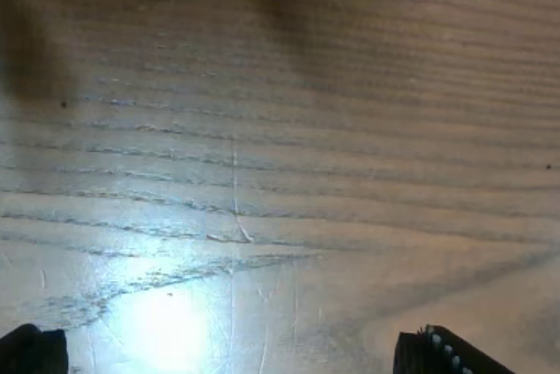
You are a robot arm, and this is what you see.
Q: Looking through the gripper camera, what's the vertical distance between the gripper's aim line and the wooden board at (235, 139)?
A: Up by 0.7 in
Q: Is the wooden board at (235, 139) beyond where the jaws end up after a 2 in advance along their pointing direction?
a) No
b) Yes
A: b) Yes
